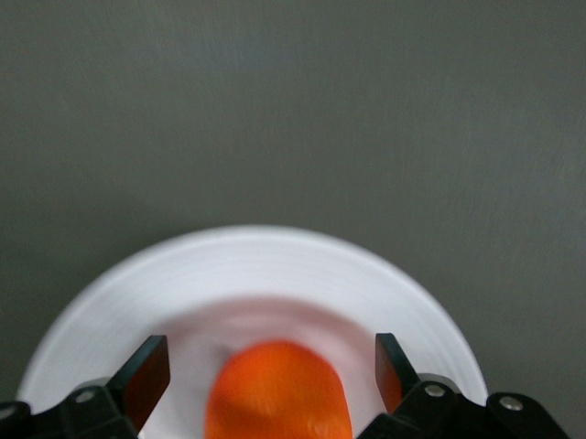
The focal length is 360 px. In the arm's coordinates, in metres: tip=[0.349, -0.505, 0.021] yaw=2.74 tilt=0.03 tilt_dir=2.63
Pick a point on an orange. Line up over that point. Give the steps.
Orange: at (279, 389)
Going straight down, the gripper lands at: (273, 357)
Offset right in the picture ≈ 0.003 m
Offset up in the picture ≈ -0.005 m
Picture right, in the arm's axes = (cos(yaw), sin(yaw)) = (cos(2.74), sin(2.74)) = (-0.920, 0.391)
Picture up, in the arm's axes = (-sin(yaw), cos(yaw)) = (-0.391, -0.920)
Move = offset right × picture right + offset up × picture up = 0.003 × (-0.920, 0.391) + (-0.005) × (-0.391, -0.920) = (-0.001, 0.006) m
New position = tip + move = (0.349, -0.505) + (-0.001, 0.006) = (0.348, -0.499) m
Length of the move = √((-0.001)² + 0.006²) = 0.006 m
Lined up already (within 0.02 m)? 0.006 < 0.02, so yes
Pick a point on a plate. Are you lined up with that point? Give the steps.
Plate: at (256, 265)
Going straight down, the gripper lands at: (273, 357)
Offset right in the picture ≈ -0.006 m
Offset up in the picture ≈ 0.043 m
Picture right, in the arm's axes = (cos(yaw), sin(yaw)) = (cos(2.74), sin(2.74)) = (-0.920, 0.391)
Picture up, in the arm's axes = (-sin(yaw), cos(yaw)) = (-0.391, -0.920)
Move = offset right × picture right + offset up × picture up = -0.006 × (-0.920, 0.391) + 0.043 × (-0.391, -0.920) = (-0.011, -0.042) m
New position = tip + move = (0.349, -0.505) + (-0.011, -0.042) = (0.338, -0.547) m
Length of the move = √((-0.011)² + (-0.042)²) = 0.043 m
Lined up (within 0.02 m)? 0.043 ≥ 0.02, so no
